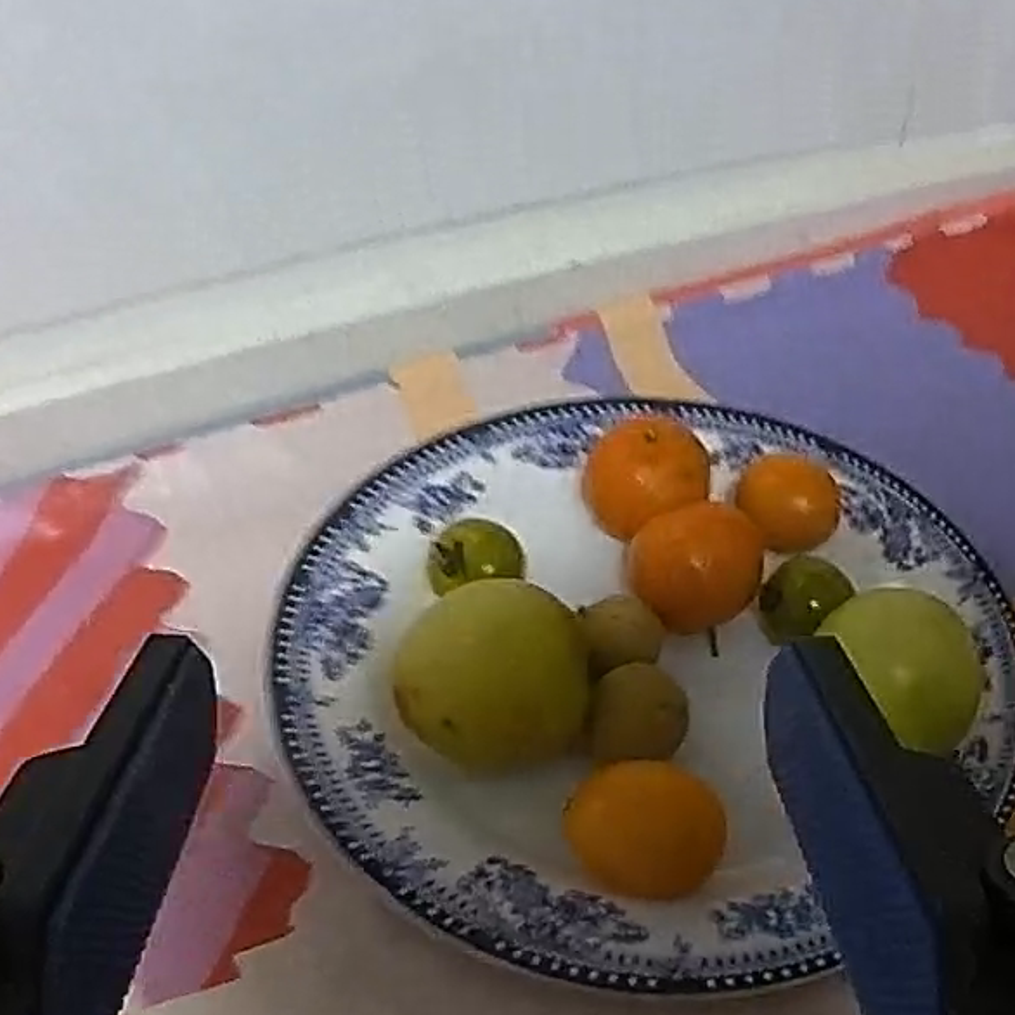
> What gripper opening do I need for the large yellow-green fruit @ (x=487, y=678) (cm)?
4.7 cm
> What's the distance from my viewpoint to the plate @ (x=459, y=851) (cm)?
23.6 cm
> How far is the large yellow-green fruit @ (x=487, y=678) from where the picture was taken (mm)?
243 mm
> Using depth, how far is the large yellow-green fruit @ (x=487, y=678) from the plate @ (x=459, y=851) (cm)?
4.3 cm
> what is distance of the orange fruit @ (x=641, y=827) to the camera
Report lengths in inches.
8.8 in
